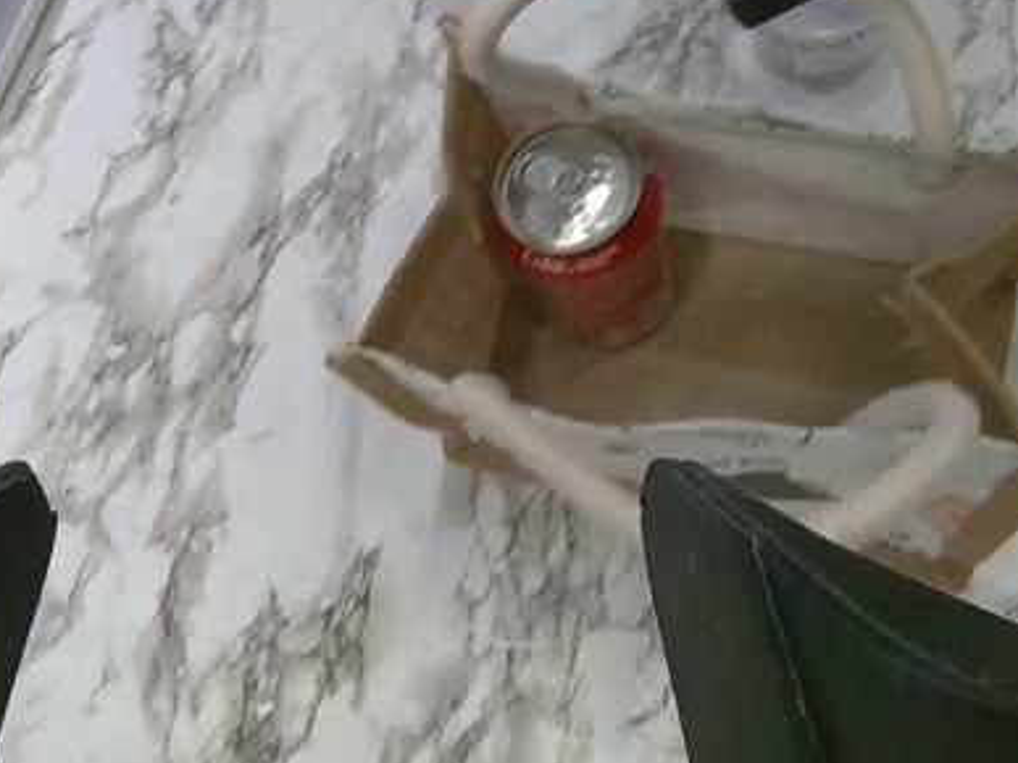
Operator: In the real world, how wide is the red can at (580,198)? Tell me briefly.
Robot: Something like 60 mm.
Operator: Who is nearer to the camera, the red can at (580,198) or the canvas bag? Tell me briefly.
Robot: The red can, I think.
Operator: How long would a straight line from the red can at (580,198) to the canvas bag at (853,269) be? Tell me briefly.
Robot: That's roughly 152 mm.
